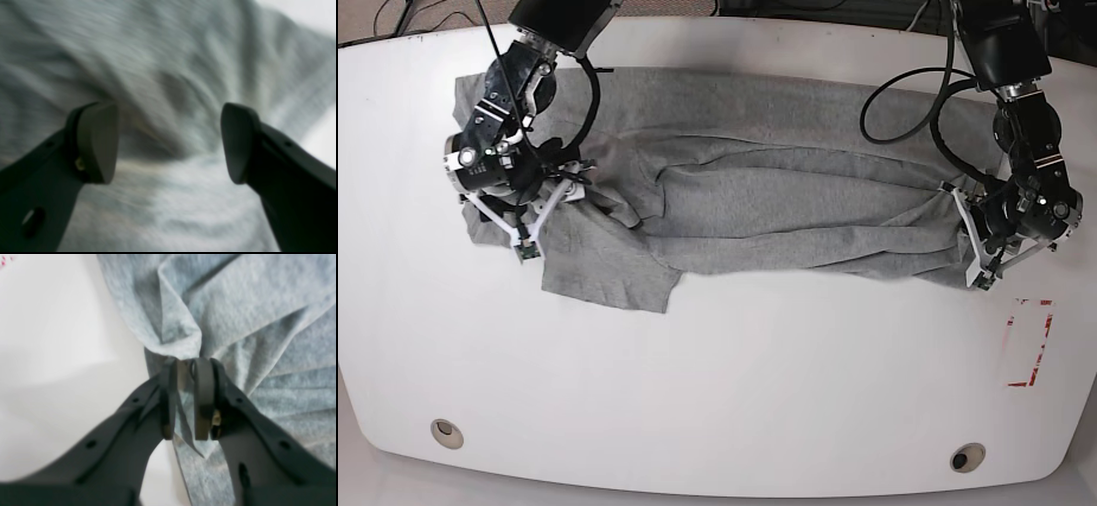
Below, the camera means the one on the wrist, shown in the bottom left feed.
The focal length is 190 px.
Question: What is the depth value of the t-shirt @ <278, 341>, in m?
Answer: 0.122 meters

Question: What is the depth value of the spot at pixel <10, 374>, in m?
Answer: 0.220 meters

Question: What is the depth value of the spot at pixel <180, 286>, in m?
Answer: 0.132 meters

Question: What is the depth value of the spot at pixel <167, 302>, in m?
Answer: 0.132 meters

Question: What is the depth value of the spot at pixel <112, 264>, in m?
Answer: 0.140 meters

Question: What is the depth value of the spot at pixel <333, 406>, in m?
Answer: 0.130 meters

